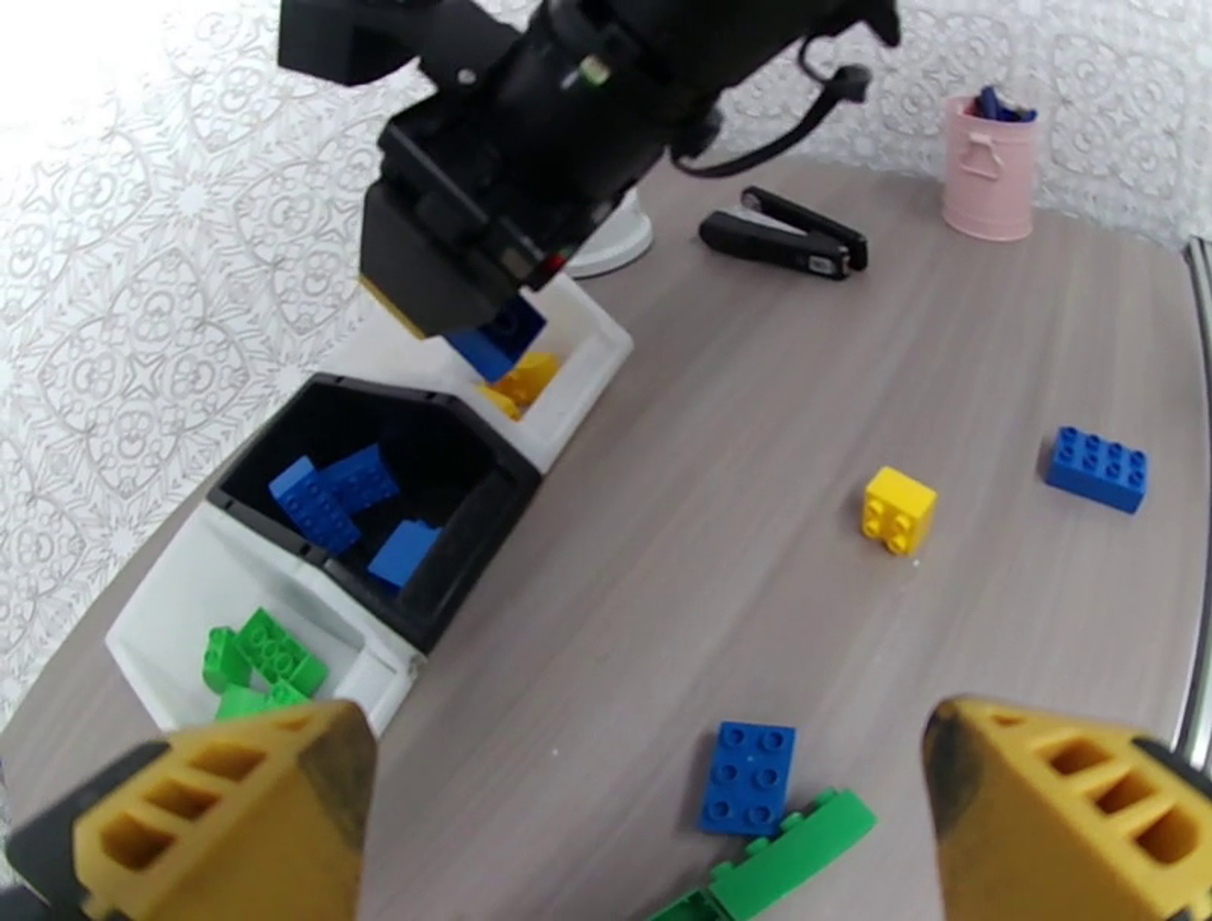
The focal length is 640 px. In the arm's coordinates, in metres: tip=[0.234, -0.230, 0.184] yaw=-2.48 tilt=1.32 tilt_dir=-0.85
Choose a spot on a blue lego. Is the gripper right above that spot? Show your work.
Blue lego: at (749, 777)
Spot straight below the gripper: (723, 869)
Error right in the image ~ 0.011 m
Error up in the image ~ 0.041 m
Image right, in the arm's axes = (cos(yaw), sin(yaw)) = (cos(-2.48), sin(-2.48)) = (-0.789, -0.614)
Image up, in the arm's axes = (-sin(yaw), cos(yaw)) = (0.614, -0.789)
Move = error right * image right + error up * image up = 0.011 * (-0.789, -0.614) + 0.041 * (0.614, -0.789) = (0.016, -0.039) m
Target = tip + move = (0.234, -0.230) + (0.016, -0.039) = (0.250, -0.269) m
Distance to move = sqrt(0.016**2 + (-0.039)**2) = 0.042 m
Lined up (within 0.02 m)? 0.042 >= 0.02, so no
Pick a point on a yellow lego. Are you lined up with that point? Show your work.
Yellow lego: at (899, 508)
Spot straight below the gripper: (723, 869)
Error right in the image ~ 0.096 m
Error up in the image ~ 0.153 m
Image right, in the arm's axes = (cos(yaw), sin(yaw)) = (cos(-2.48), sin(-2.48)) = (-0.789, -0.614)
Image up, in the arm's axes = (-sin(yaw), cos(yaw)) = (0.614, -0.789)
Move = error right * image right + error up * image up = 0.096 * (-0.789, -0.614) + 0.153 * (0.614, -0.789) = (0.018, -0.180) m
Target = tip + move = (0.234, -0.230) + (0.018, -0.180) = (0.252, -0.410) m
Distance to move = sqrt(0.018**2 + (-0.180)**2) = 0.181 m
Lined up (within 0.02 m)? 0.181 >= 0.02, so no
